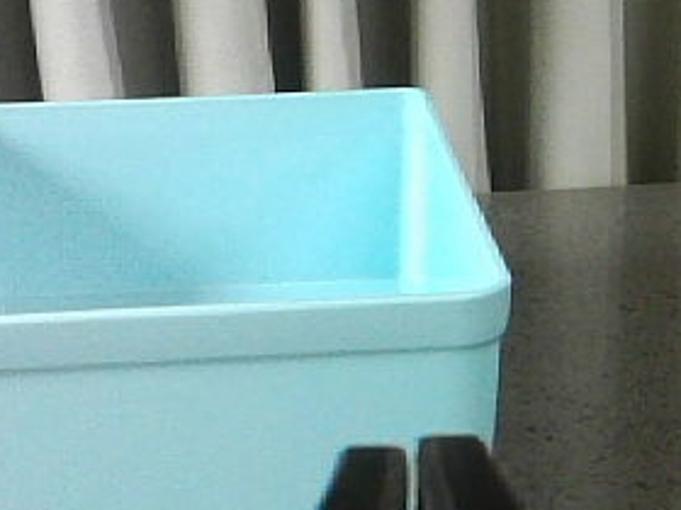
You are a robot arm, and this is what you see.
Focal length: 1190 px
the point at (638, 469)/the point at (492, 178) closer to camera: the point at (638, 469)
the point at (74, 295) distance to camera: 0.622m
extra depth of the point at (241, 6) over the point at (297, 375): 0.428m
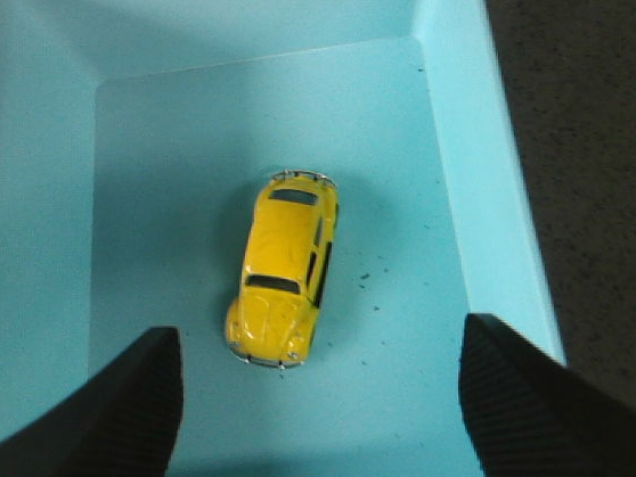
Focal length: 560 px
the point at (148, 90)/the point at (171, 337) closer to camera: the point at (171, 337)
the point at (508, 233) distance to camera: 0.232m
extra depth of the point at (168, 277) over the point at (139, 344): 0.225m
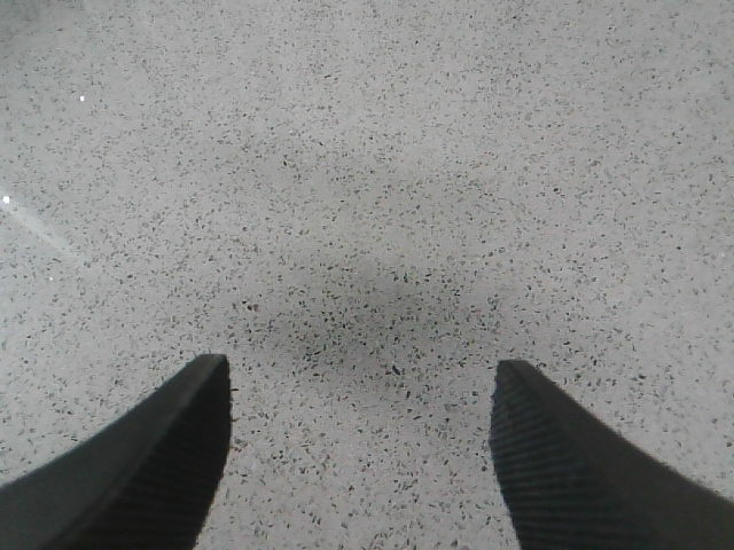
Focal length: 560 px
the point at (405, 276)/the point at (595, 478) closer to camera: the point at (595, 478)
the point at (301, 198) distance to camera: 0.332m
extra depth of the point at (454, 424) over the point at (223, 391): 0.164m
